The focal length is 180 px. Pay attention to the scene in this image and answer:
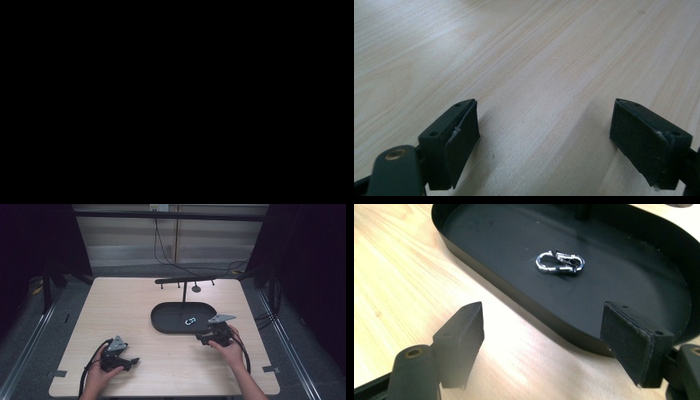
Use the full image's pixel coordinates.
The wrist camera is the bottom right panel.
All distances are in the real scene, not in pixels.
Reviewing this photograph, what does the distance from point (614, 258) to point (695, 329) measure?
0.306ft

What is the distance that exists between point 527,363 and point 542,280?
8.1 centimetres

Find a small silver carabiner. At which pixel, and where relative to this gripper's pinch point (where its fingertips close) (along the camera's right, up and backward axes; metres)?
[561,262], offset (0.027, 0.048, -0.075)

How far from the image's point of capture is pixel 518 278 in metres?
0.180

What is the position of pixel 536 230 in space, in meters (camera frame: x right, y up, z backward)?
(0.013, 0.086, -0.214)

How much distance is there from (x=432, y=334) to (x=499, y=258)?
0.330ft

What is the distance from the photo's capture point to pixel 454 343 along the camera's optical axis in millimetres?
65

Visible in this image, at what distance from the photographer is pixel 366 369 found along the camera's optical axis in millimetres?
141

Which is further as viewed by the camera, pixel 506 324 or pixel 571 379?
pixel 506 324

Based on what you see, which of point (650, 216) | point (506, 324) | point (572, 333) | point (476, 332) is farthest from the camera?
point (650, 216)

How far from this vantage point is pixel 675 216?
0.229 meters

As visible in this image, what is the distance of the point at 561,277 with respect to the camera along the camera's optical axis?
0.178 metres

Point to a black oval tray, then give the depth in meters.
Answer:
(489, 278), 0.171 meters

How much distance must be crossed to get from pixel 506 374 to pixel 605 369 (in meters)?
0.075

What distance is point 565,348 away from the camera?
144mm

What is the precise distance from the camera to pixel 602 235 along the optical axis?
20.6 cm

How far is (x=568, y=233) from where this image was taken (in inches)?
8.24

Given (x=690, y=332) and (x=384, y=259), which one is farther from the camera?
(x=384, y=259)

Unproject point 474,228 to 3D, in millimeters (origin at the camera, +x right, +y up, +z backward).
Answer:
(-65, 91, -221)
